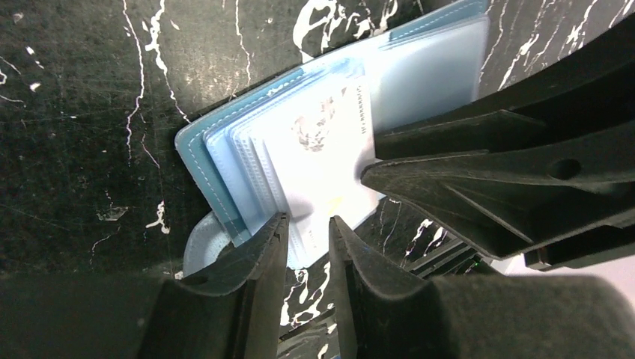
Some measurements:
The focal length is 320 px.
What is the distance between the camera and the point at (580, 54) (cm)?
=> 12.9 cm
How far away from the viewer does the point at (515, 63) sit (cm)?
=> 24.1 cm
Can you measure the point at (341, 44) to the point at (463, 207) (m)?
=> 0.096 m
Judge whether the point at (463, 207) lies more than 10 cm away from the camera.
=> Yep
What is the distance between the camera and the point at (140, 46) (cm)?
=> 9.6 cm
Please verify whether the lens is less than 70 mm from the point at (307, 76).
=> Nope
